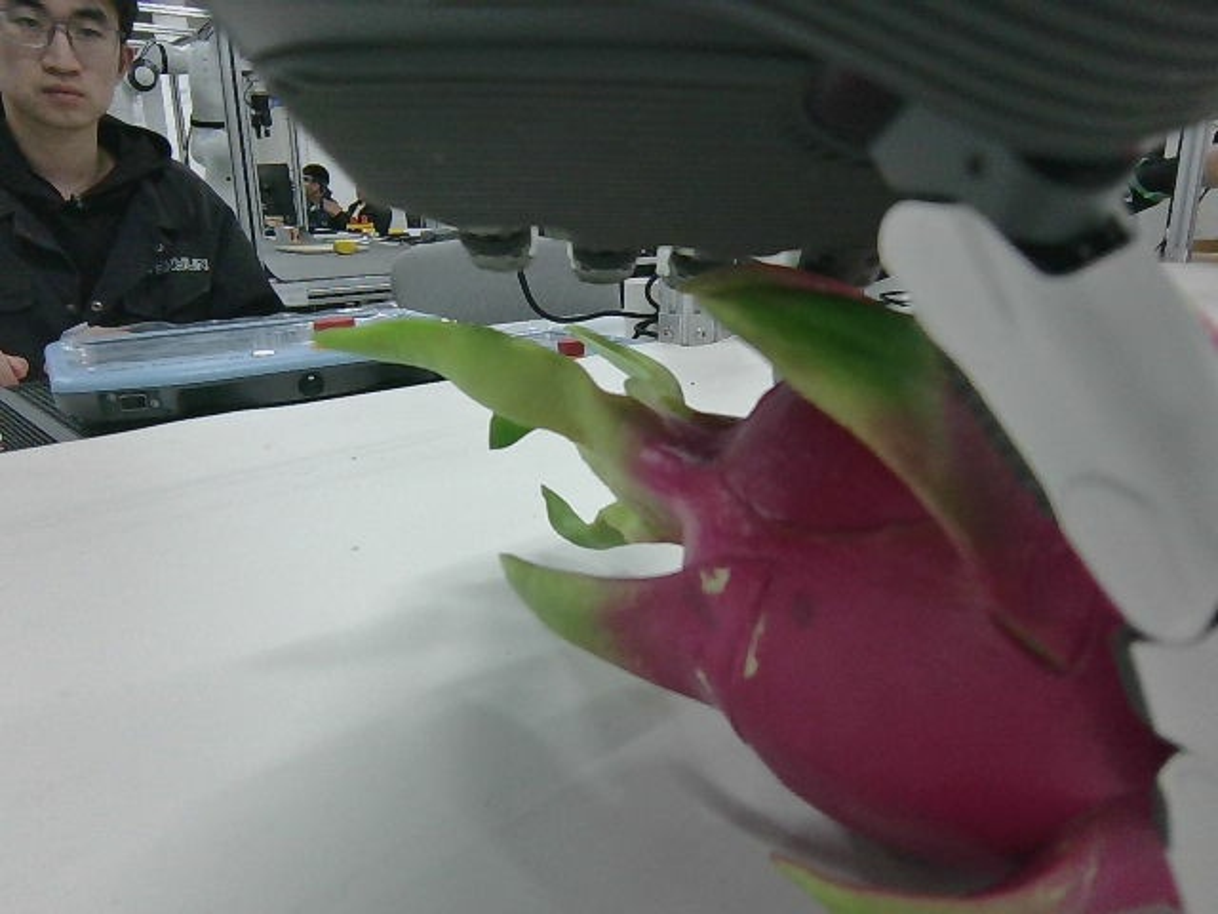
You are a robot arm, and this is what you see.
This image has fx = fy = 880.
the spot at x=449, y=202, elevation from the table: 0.120 metres
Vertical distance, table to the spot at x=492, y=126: 0.127 metres
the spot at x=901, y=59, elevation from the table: 0.130 metres
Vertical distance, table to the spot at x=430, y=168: 0.123 metres
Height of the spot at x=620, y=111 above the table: 0.128 metres
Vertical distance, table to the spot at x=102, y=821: 0.000 metres
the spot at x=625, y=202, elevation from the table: 0.119 metres
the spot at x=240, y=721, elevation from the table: 0.000 metres
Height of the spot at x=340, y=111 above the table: 0.128 metres
